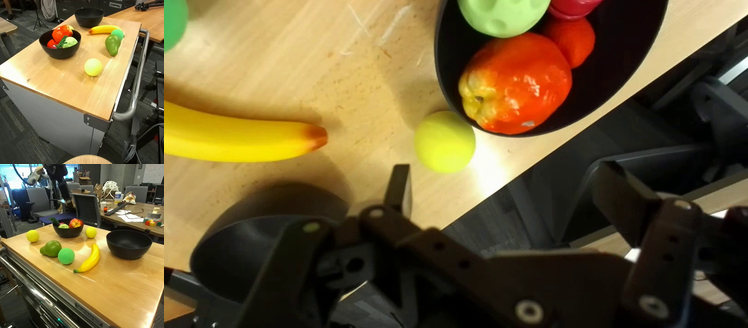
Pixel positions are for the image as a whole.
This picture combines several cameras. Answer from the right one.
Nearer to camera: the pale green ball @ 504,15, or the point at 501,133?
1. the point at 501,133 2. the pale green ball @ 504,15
2

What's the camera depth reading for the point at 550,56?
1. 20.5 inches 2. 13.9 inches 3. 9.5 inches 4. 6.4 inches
3

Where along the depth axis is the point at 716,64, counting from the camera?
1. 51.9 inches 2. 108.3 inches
1

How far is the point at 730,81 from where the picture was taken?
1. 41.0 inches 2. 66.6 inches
1

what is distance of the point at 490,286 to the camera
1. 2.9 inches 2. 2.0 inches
1

